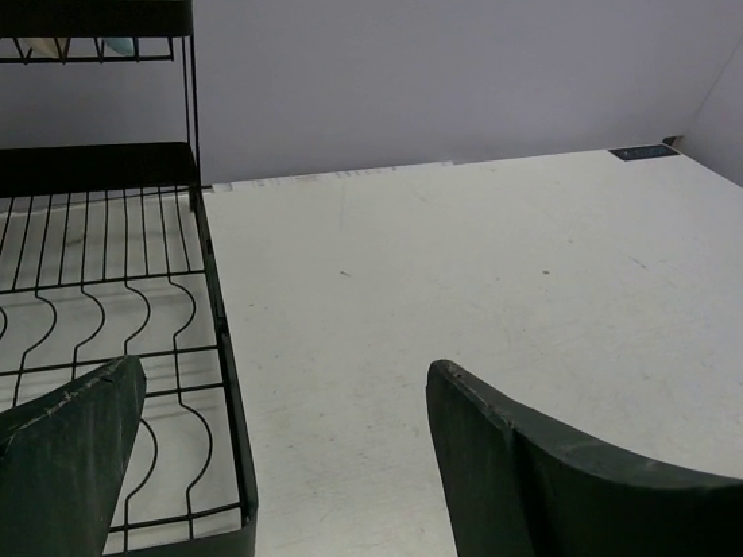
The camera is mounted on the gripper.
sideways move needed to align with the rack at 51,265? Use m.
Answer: left by 0.224 metres
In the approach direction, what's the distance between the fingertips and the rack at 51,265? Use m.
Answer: 0.253 metres
